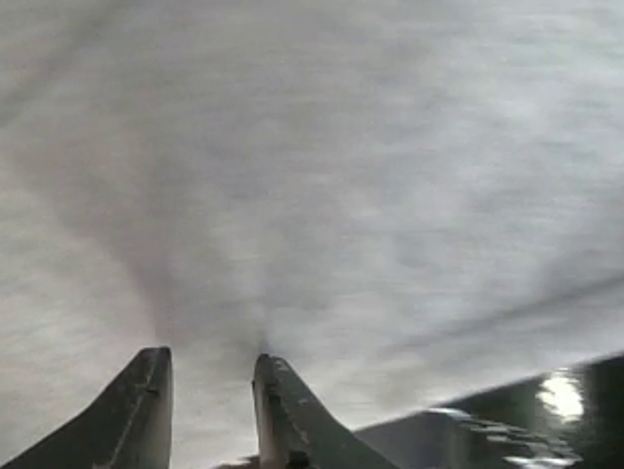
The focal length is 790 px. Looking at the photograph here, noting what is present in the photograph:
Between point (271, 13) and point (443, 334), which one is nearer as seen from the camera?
point (271, 13)

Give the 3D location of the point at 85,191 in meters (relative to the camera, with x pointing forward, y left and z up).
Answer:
(0.148, 0.043, 0.008)

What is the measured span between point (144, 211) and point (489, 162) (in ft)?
0.208

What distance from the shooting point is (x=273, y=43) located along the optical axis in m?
0.122

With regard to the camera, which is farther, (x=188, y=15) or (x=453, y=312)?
(x=453, y=312)

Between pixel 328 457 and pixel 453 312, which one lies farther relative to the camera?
pixel 453 312

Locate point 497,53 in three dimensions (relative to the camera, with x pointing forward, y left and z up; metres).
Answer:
(0.119, -0.026, 0.026)

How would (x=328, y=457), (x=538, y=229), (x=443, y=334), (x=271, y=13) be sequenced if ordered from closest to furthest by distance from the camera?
(x=328, y=457)
(x=271, y=13)
(x=538, y=229)
(x=443, y=334)

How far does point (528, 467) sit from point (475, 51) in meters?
0.111

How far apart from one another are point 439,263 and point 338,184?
1.00 inches

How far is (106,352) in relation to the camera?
0.180m

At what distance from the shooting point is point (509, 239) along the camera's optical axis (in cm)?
14.2

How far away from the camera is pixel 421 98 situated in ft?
0.410

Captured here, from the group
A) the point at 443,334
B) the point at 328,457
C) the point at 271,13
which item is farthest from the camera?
the point at 443,334

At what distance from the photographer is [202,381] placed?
18.4cm

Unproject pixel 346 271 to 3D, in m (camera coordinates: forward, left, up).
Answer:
(0.153, -0.006, -0.007)

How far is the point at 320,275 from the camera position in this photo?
0.155 metres

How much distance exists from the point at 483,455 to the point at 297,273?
0.070 m

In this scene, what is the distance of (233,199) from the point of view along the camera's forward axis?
0.472 feet

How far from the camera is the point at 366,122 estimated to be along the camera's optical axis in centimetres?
12.9

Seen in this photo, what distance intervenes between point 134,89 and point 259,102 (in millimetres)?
21

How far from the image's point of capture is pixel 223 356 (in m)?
0.177

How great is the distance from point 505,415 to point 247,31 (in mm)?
104
